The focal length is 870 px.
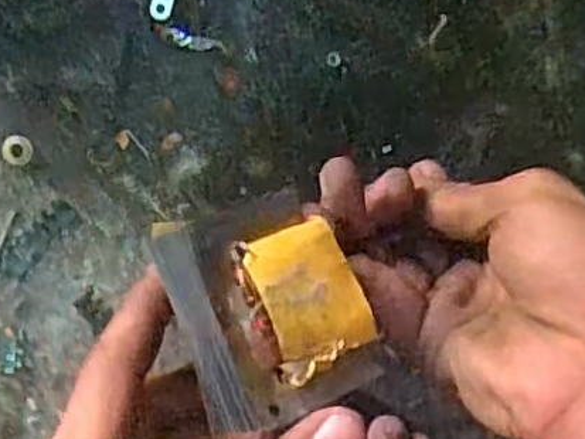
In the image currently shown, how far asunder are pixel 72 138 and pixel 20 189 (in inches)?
1.43

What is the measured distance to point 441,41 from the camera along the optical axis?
18.62 inches

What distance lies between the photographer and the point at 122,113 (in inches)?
16.94

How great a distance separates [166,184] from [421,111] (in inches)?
5.50

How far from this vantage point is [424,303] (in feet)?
1.029

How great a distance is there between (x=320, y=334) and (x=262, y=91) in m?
0.208

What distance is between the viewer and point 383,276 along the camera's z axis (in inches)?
12.06

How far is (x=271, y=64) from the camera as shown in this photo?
447 mm

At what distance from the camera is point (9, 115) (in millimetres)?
417

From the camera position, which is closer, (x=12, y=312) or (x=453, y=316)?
(x=453, y=316)

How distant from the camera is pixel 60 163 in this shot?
42.3cm

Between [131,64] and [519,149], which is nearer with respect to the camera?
[131,64]

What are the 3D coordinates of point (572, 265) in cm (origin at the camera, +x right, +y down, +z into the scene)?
(8.2, 1.4, 27.0)

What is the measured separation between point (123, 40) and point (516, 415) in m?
0.267

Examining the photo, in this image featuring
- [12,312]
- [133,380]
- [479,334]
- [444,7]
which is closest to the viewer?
[133,380]

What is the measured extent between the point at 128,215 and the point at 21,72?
0.288ft

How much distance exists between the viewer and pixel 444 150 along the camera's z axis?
0.467 metres

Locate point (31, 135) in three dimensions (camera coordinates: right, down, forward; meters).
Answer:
(-0.128, -0.042, 0.418)

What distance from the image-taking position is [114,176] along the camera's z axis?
42.9 centimetres

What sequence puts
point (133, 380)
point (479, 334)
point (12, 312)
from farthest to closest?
point (12, 312) → point (479, 334) → point (133, 380)

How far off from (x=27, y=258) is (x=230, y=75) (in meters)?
0.135

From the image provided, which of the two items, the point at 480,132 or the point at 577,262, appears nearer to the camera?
the point at 577,262

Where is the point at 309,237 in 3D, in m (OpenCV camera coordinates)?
(0.005, 0.006, 0.274)
